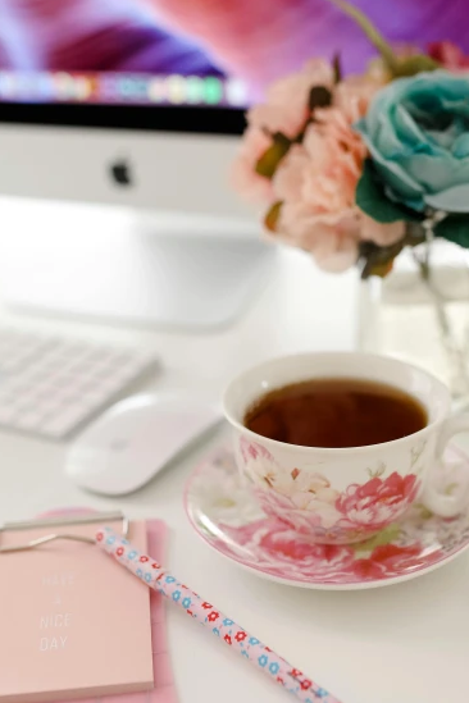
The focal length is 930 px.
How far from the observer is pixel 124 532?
0.47 metres

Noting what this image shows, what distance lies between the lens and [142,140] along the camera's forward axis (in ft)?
2.60

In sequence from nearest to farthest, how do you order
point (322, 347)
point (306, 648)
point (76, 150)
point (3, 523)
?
point (306, 648)
point (3, 523)
point (322, 347)
point (76, 150)

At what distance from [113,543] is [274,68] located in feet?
1.40

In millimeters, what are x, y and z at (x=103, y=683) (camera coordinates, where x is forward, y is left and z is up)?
(378, 53, -133)

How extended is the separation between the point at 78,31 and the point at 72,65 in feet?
0.10

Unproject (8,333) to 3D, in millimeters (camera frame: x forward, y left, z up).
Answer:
(707, 170, 14)

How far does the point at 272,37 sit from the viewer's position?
2.34ft

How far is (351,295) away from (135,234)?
291mm

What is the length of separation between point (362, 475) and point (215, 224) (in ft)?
1.98

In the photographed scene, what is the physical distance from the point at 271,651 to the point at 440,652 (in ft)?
0.23

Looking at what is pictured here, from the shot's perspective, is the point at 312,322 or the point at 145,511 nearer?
the point at 145,511

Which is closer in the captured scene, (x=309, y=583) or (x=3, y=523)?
(x=309, y=583)

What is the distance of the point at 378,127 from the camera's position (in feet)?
1.63

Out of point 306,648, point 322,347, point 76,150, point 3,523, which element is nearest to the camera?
point 306,648

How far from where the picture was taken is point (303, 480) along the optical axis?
0.42 metres

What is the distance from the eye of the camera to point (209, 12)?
0.72m

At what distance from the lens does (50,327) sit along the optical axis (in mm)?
756

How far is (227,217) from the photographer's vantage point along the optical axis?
802 mm

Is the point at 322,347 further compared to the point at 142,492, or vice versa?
the point at 322,347

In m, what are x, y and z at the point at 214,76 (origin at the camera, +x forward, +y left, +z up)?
(0.74, 0.02, 0.22)

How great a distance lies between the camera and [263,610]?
43 cm

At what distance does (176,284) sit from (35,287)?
124 millimetres
